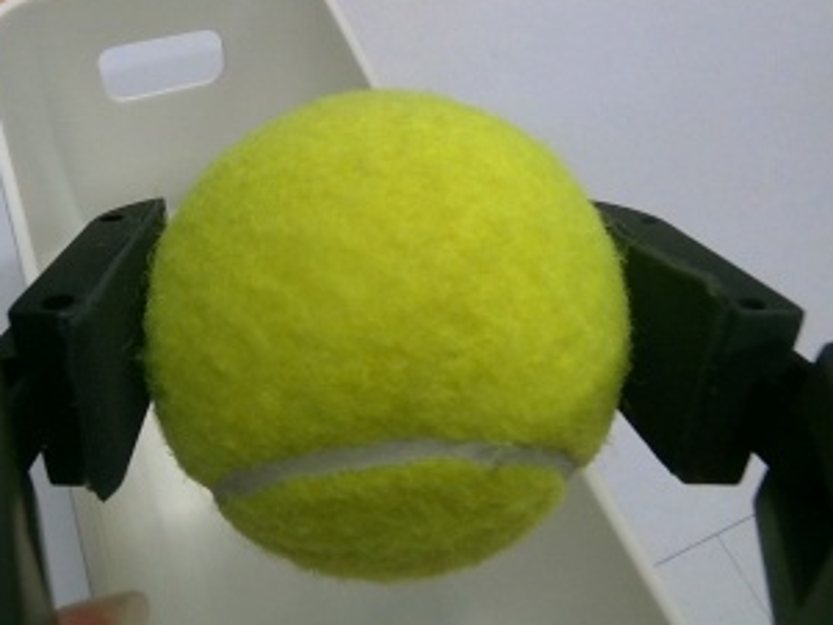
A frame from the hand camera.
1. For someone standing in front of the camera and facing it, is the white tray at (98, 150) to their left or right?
right
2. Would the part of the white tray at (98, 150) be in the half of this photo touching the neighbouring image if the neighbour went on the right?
no
